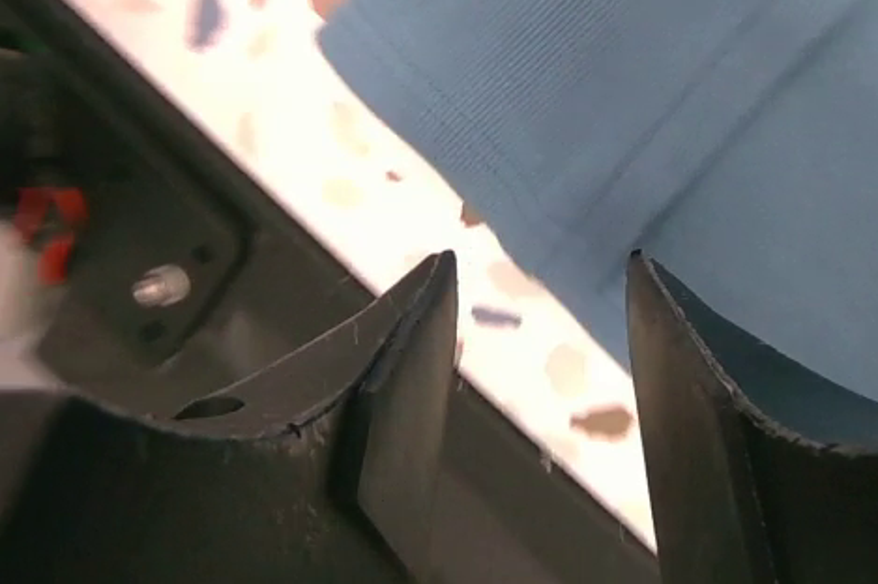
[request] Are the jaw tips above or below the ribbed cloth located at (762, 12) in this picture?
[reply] below
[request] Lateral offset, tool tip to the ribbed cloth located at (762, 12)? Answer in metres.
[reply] 0.055 m right
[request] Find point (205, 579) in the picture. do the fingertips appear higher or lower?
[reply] higher
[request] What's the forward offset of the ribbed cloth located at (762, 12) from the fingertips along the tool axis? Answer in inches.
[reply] 2.7 in
